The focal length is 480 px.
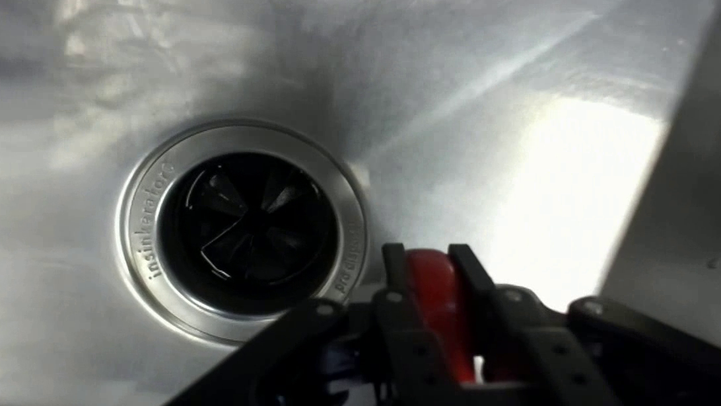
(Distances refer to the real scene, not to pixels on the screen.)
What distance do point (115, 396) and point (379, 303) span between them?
20.8cm

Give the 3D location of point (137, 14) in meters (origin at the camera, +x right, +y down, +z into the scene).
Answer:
(-0.091, -0.077, 0.196)

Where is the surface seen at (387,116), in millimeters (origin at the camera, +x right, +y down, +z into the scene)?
(12, -39, 219)

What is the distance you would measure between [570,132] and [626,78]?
3.2 centimetres

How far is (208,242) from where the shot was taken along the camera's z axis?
23.7 centimetres

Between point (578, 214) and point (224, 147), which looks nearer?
point (224, 147)

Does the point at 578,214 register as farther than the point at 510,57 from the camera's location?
Yes

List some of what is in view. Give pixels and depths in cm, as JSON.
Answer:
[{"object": "drain", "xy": [246, 229], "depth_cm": 23.8}]

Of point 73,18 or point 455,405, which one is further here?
point 73,18

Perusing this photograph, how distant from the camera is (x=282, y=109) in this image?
0.214 metres

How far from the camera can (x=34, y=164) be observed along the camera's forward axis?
0.692 ft

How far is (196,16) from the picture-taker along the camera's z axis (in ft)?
0.651

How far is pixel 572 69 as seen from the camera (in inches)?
8.60

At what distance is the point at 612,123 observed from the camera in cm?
22.8

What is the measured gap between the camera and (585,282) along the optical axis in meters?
0.253

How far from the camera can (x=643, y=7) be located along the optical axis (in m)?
0.212

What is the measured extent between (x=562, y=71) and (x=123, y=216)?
20.9 cm
